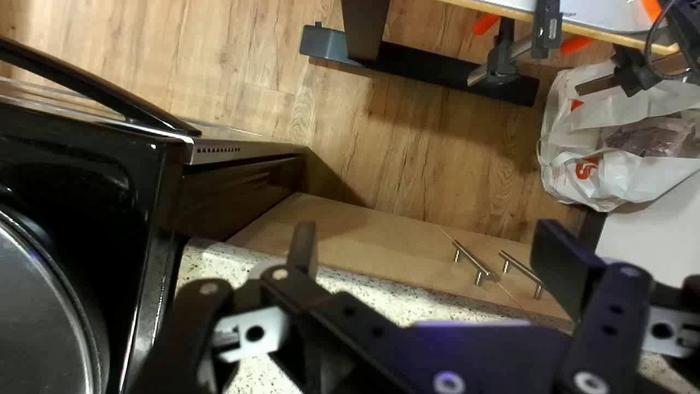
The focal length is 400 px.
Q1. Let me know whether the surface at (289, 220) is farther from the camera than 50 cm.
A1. yep

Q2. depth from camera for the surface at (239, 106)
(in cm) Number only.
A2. 121.3

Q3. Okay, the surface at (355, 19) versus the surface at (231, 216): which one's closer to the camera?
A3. surface at (231, 216)

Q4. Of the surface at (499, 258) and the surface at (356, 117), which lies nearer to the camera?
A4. surface at (499, 258)

